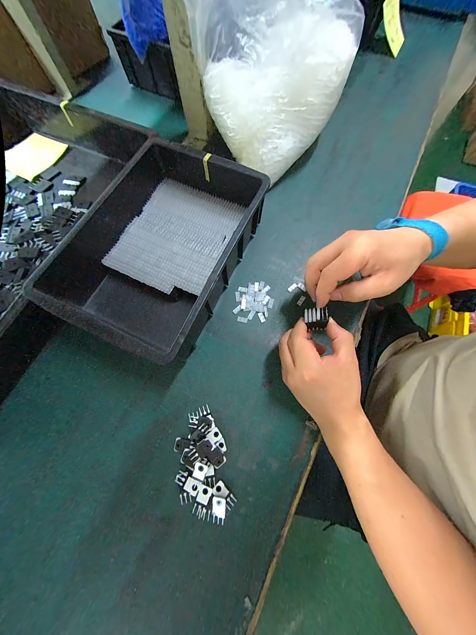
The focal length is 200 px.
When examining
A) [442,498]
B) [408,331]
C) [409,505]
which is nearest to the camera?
[409,505]

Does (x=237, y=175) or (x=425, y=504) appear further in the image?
(x=237, y=175)

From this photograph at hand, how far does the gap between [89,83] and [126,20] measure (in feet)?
0.65

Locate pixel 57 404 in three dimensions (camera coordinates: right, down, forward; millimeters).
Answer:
(-259, 125, 289)

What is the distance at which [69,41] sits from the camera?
1.495ft

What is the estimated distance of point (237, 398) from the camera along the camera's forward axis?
279 mm

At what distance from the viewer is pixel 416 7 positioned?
23.02 inches

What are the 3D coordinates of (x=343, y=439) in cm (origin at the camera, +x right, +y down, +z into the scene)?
(11.5, 13.3, 22.1)

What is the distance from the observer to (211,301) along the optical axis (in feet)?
1.04

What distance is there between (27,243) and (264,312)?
41.4cm

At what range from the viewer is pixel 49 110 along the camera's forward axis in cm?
38.1

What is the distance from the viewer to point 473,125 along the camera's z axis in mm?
1506

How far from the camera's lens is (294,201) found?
39.2cm

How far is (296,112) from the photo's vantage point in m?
0.32

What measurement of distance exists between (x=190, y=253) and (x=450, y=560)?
1.405 ft

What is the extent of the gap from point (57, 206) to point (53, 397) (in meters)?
0.33

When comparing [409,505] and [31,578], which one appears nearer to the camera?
[409,505]

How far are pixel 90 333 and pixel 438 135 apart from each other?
2683mm

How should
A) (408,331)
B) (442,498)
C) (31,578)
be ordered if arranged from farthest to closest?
(408,331) > (31,578) > (442,498)

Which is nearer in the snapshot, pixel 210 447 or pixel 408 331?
pixel 210 447

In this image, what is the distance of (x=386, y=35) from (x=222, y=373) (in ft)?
3.09

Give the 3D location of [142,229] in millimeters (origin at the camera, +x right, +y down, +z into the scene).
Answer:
(-154, -141, 324)

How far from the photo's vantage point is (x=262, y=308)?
0.31m
